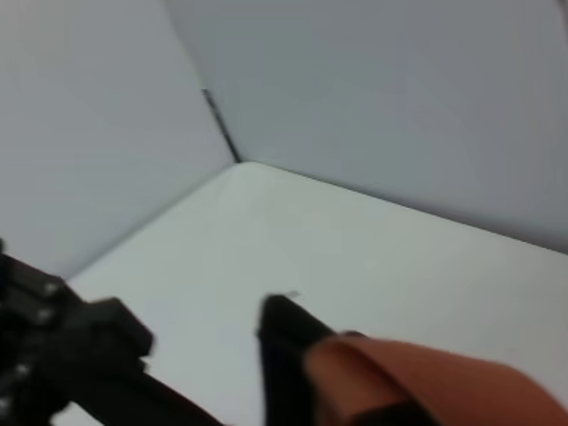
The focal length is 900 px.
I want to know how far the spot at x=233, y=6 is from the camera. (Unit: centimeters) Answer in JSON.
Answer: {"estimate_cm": 71.3}
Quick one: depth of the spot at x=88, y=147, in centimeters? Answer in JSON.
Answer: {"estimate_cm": 78.3}
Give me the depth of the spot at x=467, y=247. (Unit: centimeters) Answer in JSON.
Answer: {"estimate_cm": 60.4}
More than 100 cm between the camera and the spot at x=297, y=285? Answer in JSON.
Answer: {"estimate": false}
